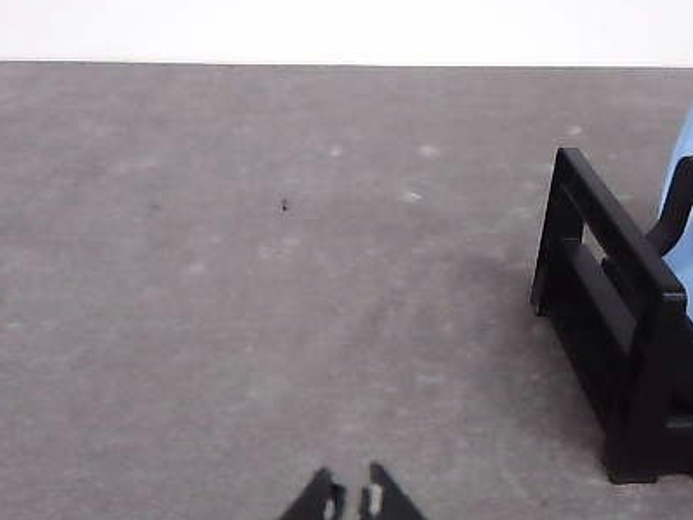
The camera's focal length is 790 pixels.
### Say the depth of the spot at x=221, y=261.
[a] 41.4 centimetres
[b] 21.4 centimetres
a

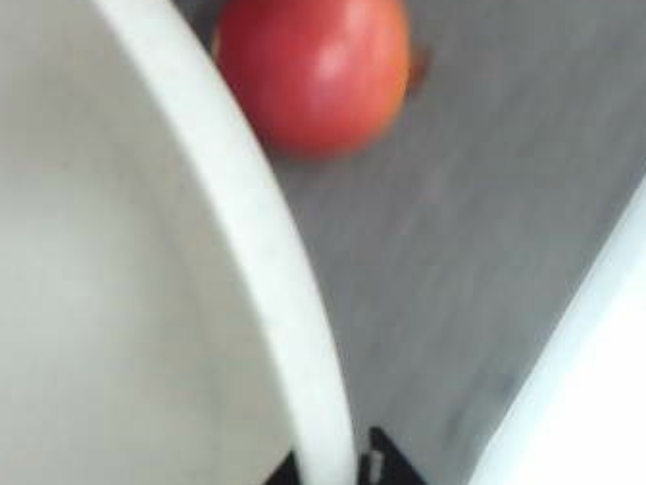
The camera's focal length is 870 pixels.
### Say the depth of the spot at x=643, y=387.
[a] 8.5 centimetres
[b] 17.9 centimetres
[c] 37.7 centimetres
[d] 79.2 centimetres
c

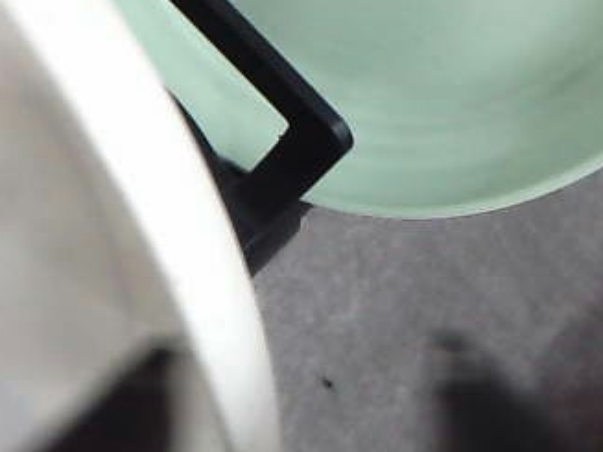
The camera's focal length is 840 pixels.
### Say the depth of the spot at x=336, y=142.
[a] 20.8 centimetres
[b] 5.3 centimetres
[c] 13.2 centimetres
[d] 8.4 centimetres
a

